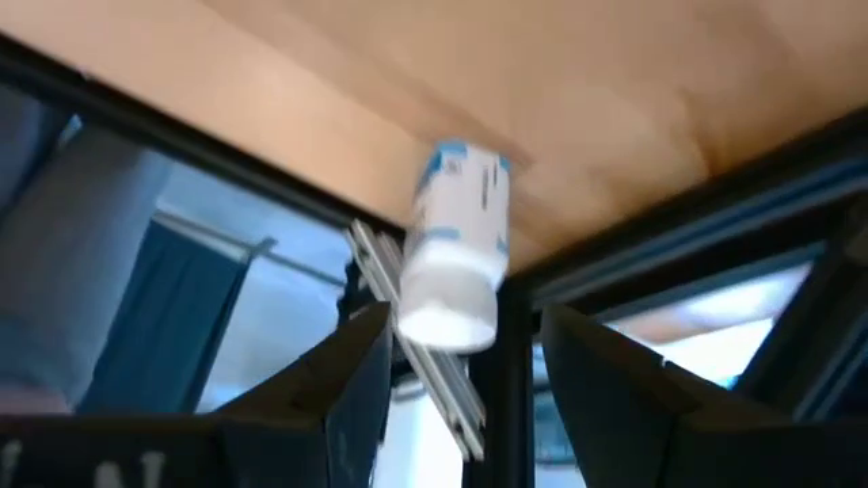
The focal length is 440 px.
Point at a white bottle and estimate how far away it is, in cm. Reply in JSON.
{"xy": [456, 250], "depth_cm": 16.9}
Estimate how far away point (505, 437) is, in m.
0.234
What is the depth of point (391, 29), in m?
0.156
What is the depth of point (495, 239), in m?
0.176
